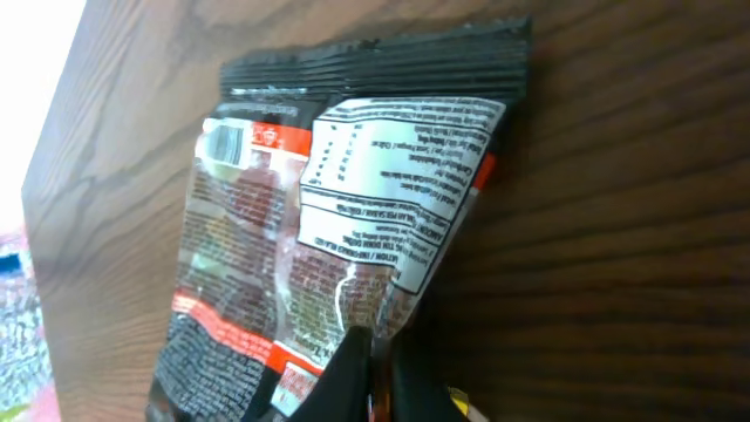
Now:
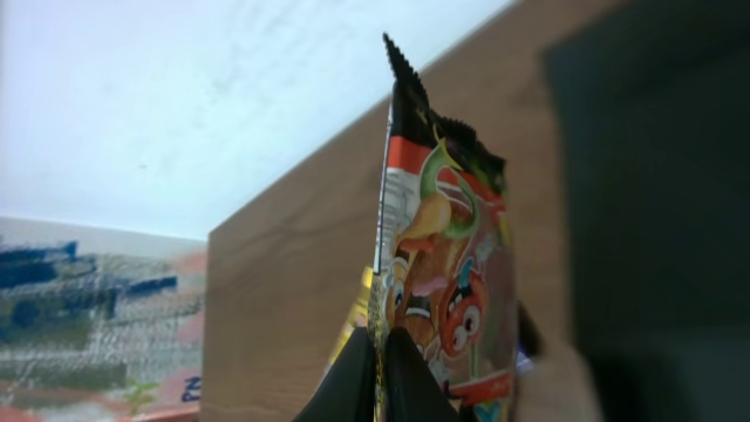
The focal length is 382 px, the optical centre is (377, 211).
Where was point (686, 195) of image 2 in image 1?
out of view
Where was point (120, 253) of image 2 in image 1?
out of view
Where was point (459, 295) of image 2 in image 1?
moved
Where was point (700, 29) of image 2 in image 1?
out of view
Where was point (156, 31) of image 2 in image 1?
out of view
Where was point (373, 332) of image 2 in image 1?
on the gripper
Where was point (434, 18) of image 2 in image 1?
out of view
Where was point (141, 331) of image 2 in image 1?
out of view
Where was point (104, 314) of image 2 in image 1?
out of view
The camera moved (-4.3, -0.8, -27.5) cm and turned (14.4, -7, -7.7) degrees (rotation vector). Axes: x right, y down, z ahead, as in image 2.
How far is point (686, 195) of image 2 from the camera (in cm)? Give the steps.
Match in image 1: out of view, so can't triangulate
Depth by eye ≈ 23.7 cm
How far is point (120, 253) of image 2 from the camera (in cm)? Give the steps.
Match in image 1: out of view, so can't triangulate
Depth by eye ≈ 89.1 cm
